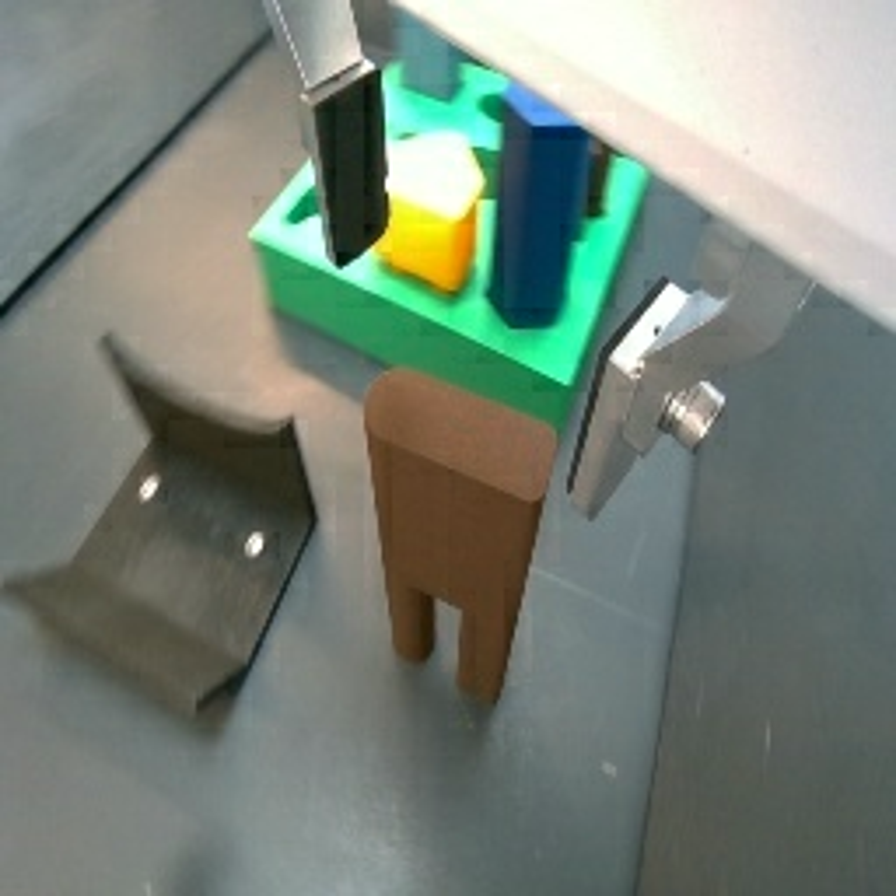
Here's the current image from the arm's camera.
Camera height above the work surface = 28.9 centimeters
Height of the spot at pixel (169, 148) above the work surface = 0.0 centimeters
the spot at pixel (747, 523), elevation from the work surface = 3.4 centimeters
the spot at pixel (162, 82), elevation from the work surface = 2.5 centimeters
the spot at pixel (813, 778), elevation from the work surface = 6.0 centimeters
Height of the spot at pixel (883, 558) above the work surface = 7.9 centimeters
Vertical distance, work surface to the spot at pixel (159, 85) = 2.5 centimeters
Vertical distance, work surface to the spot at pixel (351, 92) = 21.7 centimeters
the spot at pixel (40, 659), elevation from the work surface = 0.0 centimeters
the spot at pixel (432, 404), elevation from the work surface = 15.1 centimeters
